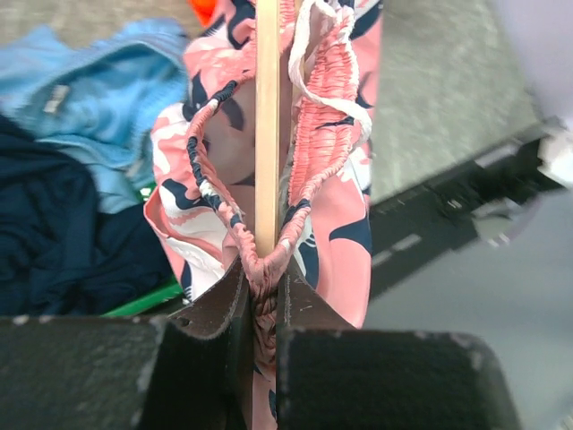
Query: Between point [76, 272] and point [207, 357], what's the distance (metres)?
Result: 0.379 m.
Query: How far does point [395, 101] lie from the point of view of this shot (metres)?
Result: 0.600 m.
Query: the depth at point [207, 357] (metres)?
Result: 0.047 m.
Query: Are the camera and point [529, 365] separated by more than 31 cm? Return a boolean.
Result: True
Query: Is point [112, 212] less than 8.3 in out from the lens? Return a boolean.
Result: False
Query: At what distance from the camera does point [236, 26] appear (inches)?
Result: 7.3 in.
